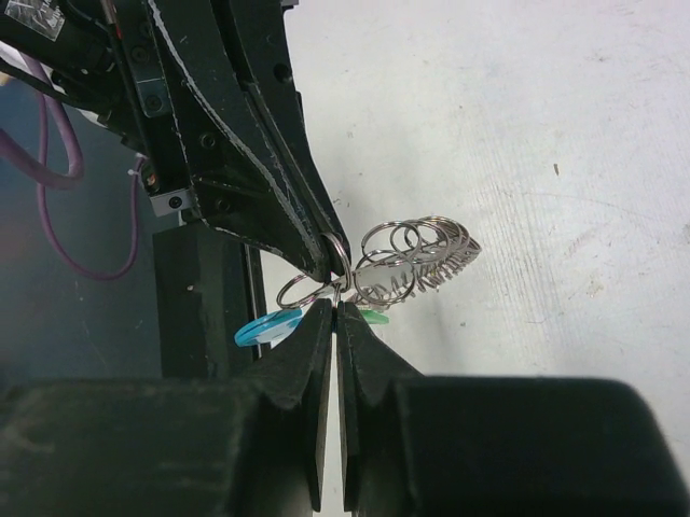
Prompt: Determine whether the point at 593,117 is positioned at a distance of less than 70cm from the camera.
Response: yes

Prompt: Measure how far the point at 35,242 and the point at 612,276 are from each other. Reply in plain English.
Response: About 78.8cm.

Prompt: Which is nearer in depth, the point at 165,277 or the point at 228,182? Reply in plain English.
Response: It's the point at 228,182.

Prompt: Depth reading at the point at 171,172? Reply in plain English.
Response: The camera is 19.6cm from the point at 171,172.

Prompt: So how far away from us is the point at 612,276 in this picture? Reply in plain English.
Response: Roughly 40.0cm from the viewpoint.

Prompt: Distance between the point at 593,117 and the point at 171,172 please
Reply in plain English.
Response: Best guess: 41.9cm.

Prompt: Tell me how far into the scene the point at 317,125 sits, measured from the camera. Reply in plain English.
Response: Approximately 53.0cm.

